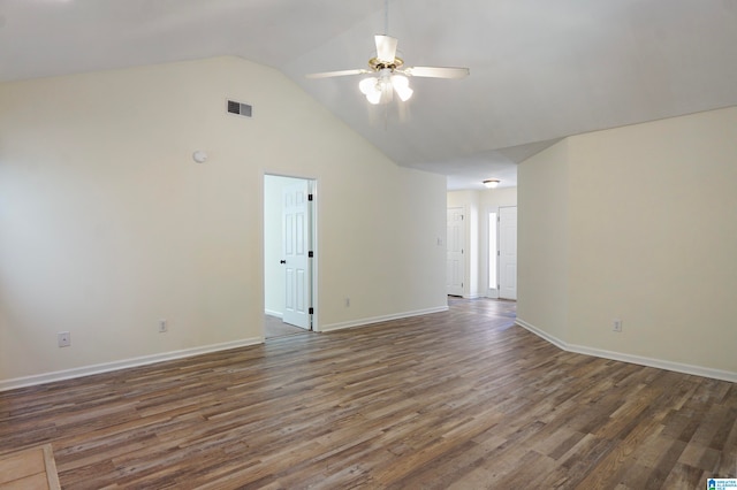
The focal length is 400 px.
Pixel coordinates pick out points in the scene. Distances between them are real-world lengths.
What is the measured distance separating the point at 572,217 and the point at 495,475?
130 inches

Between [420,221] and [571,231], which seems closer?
[571,231]

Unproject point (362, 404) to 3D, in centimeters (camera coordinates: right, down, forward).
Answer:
(-5, 123, 312)

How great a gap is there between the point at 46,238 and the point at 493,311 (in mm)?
6449

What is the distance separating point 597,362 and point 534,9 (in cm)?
339

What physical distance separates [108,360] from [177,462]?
7.12 feet

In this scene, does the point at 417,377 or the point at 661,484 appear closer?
the point at 661,484

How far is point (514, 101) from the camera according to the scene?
14.0 ft

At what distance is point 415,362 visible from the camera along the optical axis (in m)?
4.17

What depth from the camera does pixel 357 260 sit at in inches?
237

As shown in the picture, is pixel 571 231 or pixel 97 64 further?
pixel 571 231

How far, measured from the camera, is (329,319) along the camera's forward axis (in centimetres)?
565

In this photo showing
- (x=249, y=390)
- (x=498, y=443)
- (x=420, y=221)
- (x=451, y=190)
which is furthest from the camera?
(x=451, y=190)

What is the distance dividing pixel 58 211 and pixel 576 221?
525 cm

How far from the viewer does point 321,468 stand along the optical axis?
2240mm

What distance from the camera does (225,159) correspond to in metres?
4.69

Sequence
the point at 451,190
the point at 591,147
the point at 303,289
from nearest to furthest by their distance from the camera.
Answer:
the point at 591,147 → the point at 303,289 → the point at 451,190

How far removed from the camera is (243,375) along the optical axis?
3.79 meters

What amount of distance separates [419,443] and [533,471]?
0.66 metres

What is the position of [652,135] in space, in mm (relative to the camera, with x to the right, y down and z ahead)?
(2817, -1092, 4004)

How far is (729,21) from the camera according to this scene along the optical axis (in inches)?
110

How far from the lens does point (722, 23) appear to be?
9.29 ft

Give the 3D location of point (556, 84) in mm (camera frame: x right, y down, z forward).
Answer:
(1804, -1539, 3865)
